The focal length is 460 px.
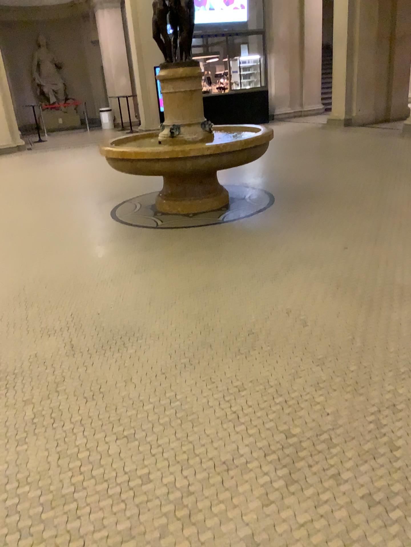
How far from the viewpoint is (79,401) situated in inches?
85.0

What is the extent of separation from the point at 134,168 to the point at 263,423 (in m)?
3.22

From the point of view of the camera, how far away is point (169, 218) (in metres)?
4.60

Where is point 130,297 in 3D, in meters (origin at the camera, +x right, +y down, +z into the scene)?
(-0.52, 0.21, 3.19)

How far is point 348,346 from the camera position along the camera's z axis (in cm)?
240

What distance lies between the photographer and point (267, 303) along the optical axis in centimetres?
292

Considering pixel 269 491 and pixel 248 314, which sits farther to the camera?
pixel 248 314

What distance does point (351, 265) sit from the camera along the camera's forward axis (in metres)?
3.36

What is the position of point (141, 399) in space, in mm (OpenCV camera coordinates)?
(-297, 621, 2137)

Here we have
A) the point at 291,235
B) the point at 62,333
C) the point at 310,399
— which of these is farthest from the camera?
the point at 291,235

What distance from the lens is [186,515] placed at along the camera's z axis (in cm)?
154

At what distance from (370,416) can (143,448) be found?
0.95m

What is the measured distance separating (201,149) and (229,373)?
2.83 meters

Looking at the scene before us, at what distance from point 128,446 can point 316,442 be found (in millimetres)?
756

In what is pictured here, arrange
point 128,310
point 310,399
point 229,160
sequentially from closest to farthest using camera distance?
point 310,399 → point 128,310 → point 229,160

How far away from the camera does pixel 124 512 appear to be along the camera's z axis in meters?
1.57

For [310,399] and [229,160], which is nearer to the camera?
[310,399]

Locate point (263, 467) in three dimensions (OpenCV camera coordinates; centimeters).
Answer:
(22, 75, 170)

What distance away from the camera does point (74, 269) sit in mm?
3771

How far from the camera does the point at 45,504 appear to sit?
5.34 ft

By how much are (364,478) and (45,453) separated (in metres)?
1.24

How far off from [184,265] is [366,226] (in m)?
1.74

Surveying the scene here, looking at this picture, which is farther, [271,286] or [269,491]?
[271,286]
